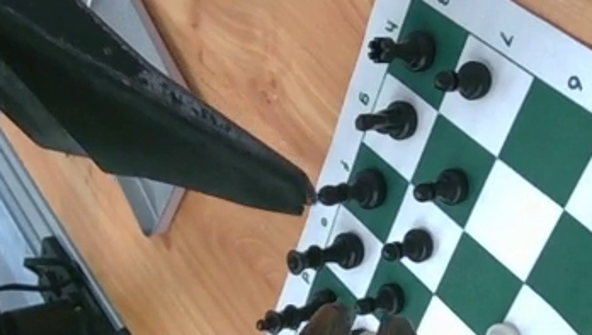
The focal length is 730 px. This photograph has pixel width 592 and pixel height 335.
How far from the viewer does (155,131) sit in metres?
0.153

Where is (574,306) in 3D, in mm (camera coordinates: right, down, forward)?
(108, 54, 269)

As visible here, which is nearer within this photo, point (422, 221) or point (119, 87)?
point (119, 87)

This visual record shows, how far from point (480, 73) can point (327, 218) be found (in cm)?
12.9

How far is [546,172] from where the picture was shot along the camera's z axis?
27.5cm

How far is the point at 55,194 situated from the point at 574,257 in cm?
54.7

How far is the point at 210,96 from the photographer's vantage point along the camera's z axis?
472mm

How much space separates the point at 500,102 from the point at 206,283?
0.275 m

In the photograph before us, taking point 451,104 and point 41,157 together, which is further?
point 41,157

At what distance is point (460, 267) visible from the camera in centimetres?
31.5

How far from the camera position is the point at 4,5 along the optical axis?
5.50 inches

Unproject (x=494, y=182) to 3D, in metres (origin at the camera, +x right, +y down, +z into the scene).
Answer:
(0.083, 0.006, 0.297)

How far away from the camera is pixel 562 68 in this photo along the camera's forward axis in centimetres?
26.6

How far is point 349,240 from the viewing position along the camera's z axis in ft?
1.206

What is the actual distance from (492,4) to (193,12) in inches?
9.28

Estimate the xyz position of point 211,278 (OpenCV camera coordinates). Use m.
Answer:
(-0.055, 0.074, 0.495)

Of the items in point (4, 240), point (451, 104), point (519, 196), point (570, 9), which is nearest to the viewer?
point (570, 9)

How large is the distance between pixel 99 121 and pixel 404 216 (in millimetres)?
207

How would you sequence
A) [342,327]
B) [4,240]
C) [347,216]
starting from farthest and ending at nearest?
[4,240]
[347,216]
[342,327]

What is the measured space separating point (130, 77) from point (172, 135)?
14mm

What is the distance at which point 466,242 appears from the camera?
311 mm

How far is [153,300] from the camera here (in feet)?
1.863

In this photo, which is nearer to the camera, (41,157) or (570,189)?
(570,189)
